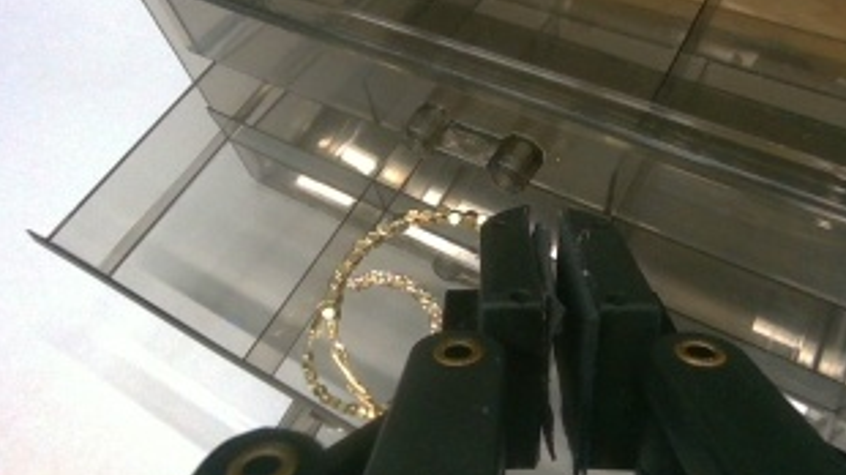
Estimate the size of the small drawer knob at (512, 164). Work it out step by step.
Physical span: about 1.3 cm
Endpoints: (496, 182), (534, 143)
Span in the image = sqrt((534 - 496)^2 + (182 - 143)^2) = 54 px
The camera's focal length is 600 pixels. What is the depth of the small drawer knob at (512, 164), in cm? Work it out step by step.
Depth = focal length * physical span / span in the image = 600 * 1.3 / 54 = 14.4 cm
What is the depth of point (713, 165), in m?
0.119
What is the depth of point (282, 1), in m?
0.158
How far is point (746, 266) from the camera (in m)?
0.141
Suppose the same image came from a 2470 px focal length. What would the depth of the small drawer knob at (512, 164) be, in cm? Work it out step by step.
Depth = focal length * physical span / span in the image = 2470 * 1.3 / 54 = 59.5 cm
